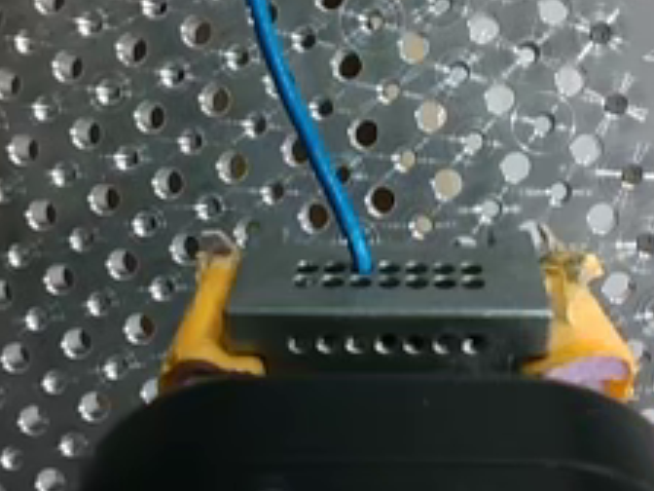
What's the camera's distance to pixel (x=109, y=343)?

roughly 0.270 m

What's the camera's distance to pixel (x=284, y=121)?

roughly 0.255 m

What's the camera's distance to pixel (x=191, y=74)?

roughly 0.258 m

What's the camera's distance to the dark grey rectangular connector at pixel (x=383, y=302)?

roughly 0.112 m

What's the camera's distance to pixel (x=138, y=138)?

roughly 0.262 m

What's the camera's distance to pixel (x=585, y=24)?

roughly 0.238 m

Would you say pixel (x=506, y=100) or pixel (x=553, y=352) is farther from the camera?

pixel (x=506, y=100)

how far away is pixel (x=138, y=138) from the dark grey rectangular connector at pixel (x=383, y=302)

roughly 0.168 m

